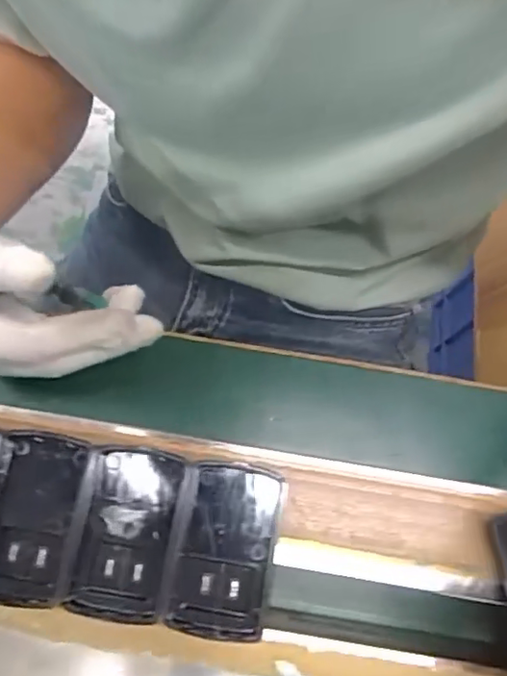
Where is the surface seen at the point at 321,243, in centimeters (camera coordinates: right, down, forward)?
(5.0, -6.9, 40.6)

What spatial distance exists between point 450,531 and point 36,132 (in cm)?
34.7

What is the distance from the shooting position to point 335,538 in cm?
24.7

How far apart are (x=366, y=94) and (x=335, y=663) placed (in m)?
0.242

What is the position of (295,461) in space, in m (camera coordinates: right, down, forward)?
(0.020, 0.058, 0.259)

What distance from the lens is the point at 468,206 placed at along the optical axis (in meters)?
0.371

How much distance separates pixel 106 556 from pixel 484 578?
16.7cm

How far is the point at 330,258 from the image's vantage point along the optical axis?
41.6 cm

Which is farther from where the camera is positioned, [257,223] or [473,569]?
[257,223]

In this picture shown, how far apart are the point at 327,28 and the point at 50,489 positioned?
0.223m

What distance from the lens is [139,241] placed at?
19.41 inches

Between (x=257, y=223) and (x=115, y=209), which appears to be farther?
(x=115, y=209)

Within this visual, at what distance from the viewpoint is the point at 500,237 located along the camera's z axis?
54.6 cm

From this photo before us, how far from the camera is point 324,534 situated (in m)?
0.248

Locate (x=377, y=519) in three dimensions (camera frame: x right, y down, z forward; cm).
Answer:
(5.6, 8.2, 25.0)

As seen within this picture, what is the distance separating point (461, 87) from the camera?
0.220 meters

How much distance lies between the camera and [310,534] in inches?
9.79

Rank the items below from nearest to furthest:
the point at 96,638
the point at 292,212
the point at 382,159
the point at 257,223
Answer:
1. the point at 96,638
2. the point at 382,159
3. the point at 292,212
4. the point at 257,223

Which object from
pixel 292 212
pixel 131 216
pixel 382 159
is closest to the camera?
pixel 382 159

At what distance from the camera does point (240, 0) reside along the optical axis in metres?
0.207

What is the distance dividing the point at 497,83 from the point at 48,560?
270mm

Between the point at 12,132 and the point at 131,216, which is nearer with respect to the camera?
the point at 12,132

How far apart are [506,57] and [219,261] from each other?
0.862ft
